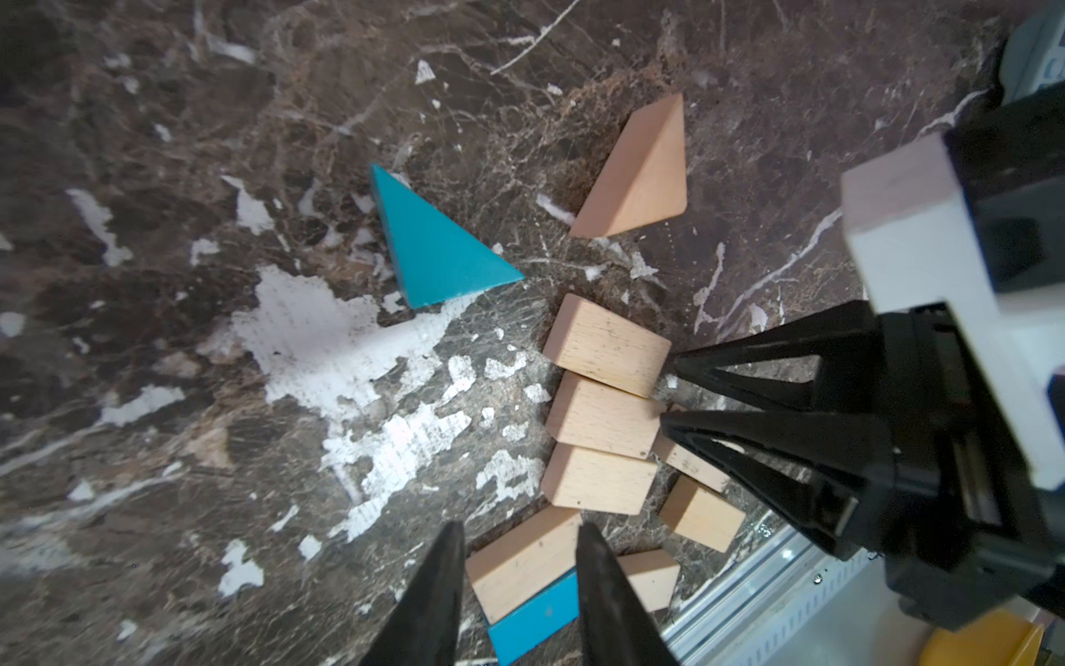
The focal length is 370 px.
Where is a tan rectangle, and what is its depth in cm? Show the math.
Pixel: (530, 556)
Endpoints: (510, 530), (546, 585)
Size in the image = sqrt((546 - 510)**2 + (585 - 530)**2) = 66 px
Actual size ~ 3.2 cm
Depth = focal length * actual size / size in the image = 370 * 3.2 / 66 = 17.9 cm
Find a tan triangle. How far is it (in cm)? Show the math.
Pixel: (638, 195)
Endpoints: (609, 156), (686, 197)
Size in the image = sqrt((686 - 609)**2 + (197 - 156)**2) = 87 px
Actual size ~ 3.6 cm
Depth = focal length * actual size / size in the image = 370 * 3.6 / 87 = 15.3 cm
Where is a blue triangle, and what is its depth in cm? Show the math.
Pixel: (445, 265)
Endpoints: (399, 285), (449, 219)
Size in the image = sqrt((449 - 399)**2 + (285 - 219)**2) = 83 px
Actual size ~ 2.4 cm
Depth = focal length * actual size / size in the image = 370 * 2.4 / 83 = 10.7 cm
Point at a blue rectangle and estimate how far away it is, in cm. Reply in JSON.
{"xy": [549, 611], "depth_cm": 19.4}
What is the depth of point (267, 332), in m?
0.128
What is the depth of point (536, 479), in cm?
19.0
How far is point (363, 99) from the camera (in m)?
0.123
